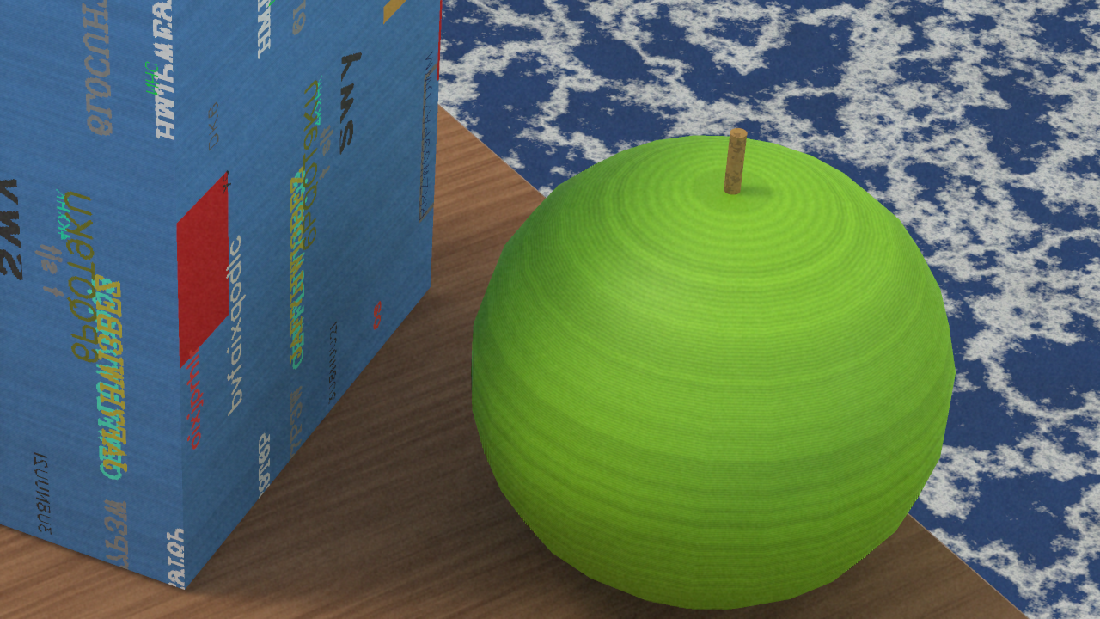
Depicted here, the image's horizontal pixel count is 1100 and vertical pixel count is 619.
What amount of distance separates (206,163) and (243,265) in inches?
1.08

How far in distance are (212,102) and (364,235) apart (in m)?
0.075

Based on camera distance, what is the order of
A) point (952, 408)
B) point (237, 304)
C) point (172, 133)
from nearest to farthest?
point (172, 133), point (237, 304), point (952, 408)

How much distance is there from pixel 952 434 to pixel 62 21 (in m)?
1.562

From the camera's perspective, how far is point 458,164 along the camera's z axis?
56.4cm

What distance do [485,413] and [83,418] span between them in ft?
0.200

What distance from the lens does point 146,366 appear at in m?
0.442

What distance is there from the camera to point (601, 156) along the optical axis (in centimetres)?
216.3

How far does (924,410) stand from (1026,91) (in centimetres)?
185.5

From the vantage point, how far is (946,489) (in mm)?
1890

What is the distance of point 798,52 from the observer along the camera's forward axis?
2.290 meters

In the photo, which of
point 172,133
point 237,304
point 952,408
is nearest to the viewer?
point 172,133

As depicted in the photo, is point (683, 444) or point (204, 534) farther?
point (204, 534)

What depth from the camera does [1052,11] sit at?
2.359 meters

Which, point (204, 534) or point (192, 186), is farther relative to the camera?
point (204, 534)

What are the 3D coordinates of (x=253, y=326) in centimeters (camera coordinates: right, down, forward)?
(-4.6, 0.3, 46.1)

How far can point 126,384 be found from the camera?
0.446m

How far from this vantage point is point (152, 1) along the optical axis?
40.3cm

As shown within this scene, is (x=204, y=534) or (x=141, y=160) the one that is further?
(x=204, y=534)

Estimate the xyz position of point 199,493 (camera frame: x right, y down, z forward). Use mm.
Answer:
(-54, 28, 461)

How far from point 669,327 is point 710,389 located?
0.011 metres

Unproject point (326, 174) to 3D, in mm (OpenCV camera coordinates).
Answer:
(-35, -21, 471)

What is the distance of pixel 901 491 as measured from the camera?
446 mm
